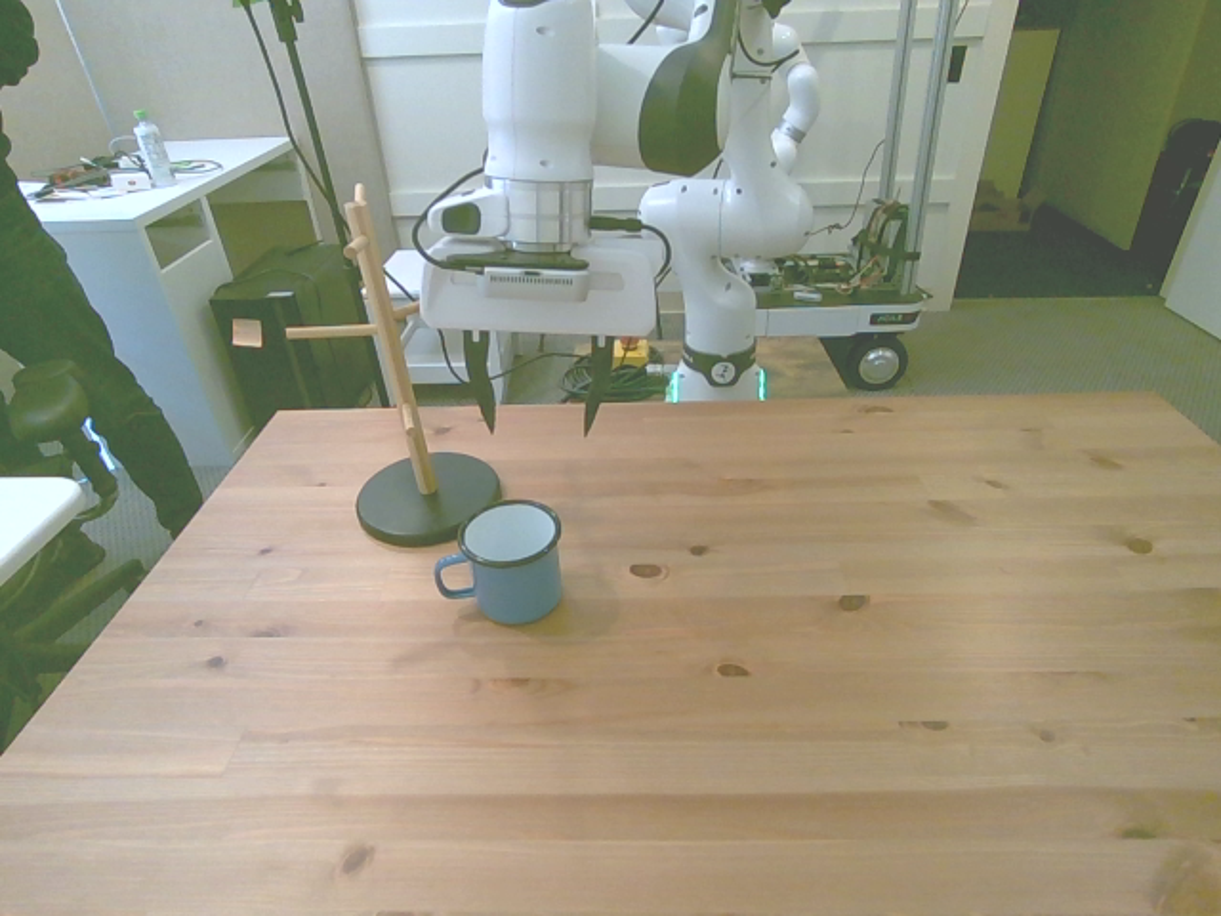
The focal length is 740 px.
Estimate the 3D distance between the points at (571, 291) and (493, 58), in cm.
17.7
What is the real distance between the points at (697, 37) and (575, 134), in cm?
15.2
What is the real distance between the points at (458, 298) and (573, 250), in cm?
10.4
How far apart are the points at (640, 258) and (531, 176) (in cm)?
10.9
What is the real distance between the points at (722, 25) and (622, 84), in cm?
11.0
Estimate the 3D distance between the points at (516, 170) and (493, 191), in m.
0.027
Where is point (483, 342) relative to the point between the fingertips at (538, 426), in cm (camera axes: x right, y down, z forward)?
-4.3, -7.1, -4.8
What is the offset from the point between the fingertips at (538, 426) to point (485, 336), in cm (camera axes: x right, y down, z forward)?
-4.1, -7.5, -5.0
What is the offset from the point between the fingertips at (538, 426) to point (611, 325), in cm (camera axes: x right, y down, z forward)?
6.7, -8.3, -6.2
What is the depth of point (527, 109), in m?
0.526
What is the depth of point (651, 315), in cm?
62.1
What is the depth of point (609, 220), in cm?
60.0
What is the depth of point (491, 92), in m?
0.534
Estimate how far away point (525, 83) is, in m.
0.519
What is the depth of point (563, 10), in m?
0.510
